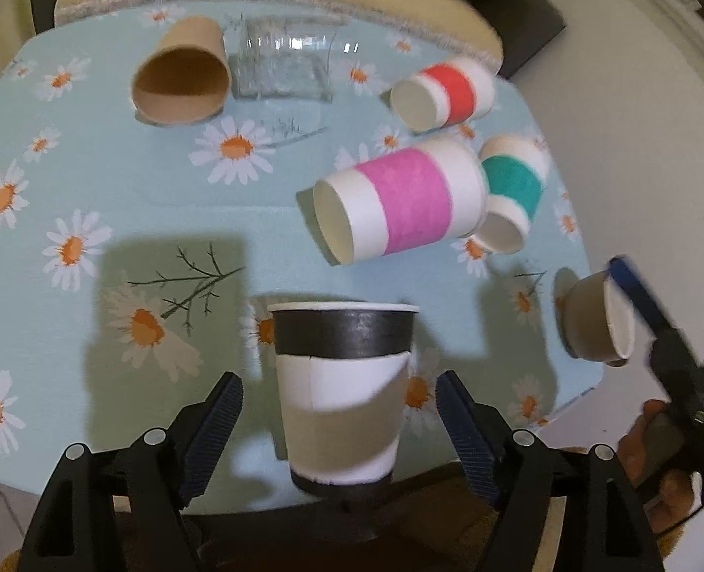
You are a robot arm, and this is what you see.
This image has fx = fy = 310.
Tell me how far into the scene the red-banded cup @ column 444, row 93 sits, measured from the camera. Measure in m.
about 0.217m
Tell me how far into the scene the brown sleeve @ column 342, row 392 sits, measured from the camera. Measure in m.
about 0.116m
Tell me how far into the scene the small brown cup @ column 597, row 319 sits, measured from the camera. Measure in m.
about 0.231m
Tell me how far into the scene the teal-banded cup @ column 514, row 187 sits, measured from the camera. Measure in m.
about 0.210m
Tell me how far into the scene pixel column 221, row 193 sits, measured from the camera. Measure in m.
about 0.179m
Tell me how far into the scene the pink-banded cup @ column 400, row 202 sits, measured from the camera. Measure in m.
about 0.157m
